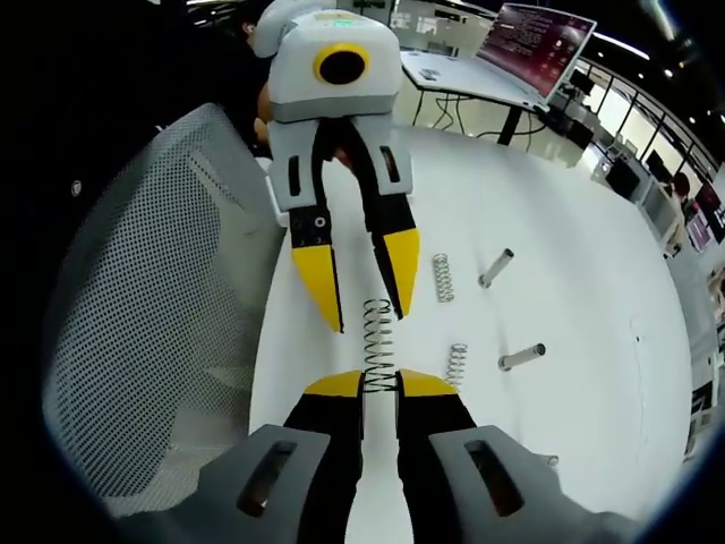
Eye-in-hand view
**How far into the scene is pixel (401, 345), counting from the camera? Report lengths in centimeters. Tell me briefly.**
That's 21.0 centimeters.

**what depth is pixel (190, 363) at
Report lengths in centimeters. Tell me briefly.**
About 15.7 centimeters.

**Which of pixel (321, 263) and pixel (470, 289) is at the greater distance from the camera? Tell me briefly.**
Pixel (470, 289), I'd say.

**Let me know how far beyond pixel (333, 95) pixel (536, 289) sits along the viewing direction. Report lengths in centimeters. Tell me briefly.**
by 14.7 centimeters

**distance camera pixel (418, 292)
Report lengths in centimeters. Tell me briefly.**
Close to 24.0 centimeters.

**Tell me how far it is between pixel (401, 345) and pixel (418, 292). Report lengths in centimeters. Tell me briefly.**
I'd say 5.8 centimeters.

**What's the length of the vector from pixel (536, 289) to pixel (333, 95)? Report lengths in centimeters. Tell me briefly.**
~29.8 centimeters

